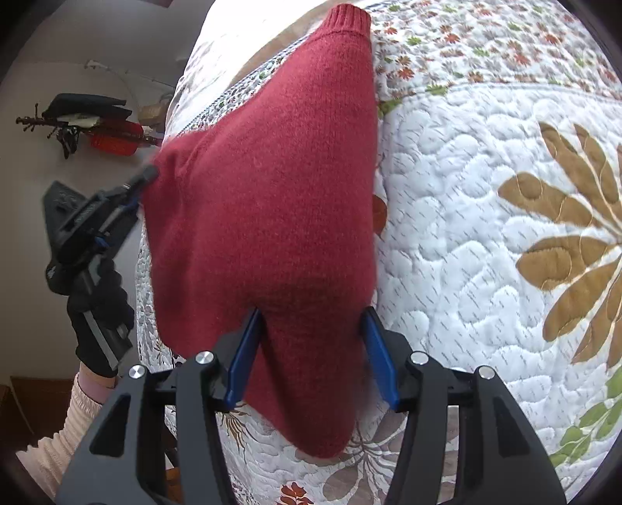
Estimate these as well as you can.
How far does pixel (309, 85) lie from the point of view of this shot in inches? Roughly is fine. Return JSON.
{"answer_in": 5}
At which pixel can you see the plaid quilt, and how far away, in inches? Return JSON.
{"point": null, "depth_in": null}
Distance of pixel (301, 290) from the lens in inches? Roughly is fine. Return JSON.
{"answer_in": 5}
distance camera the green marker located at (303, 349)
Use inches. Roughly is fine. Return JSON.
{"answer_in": null}
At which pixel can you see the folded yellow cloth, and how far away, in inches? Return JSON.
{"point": null, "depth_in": null}
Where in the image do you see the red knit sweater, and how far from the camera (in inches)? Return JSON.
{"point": [271, 194], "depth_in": 5}
